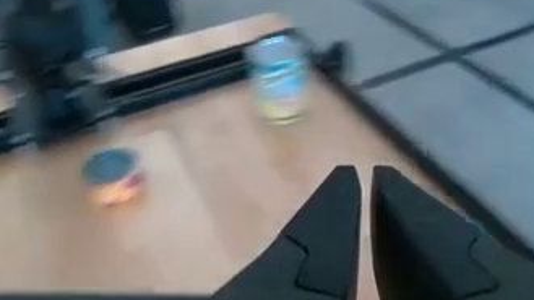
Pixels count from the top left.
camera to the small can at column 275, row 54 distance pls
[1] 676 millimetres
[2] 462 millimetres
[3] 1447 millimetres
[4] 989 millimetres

[1]

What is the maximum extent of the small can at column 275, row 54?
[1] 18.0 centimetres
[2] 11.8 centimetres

[2]

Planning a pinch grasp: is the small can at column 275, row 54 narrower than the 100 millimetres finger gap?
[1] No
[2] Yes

[2]

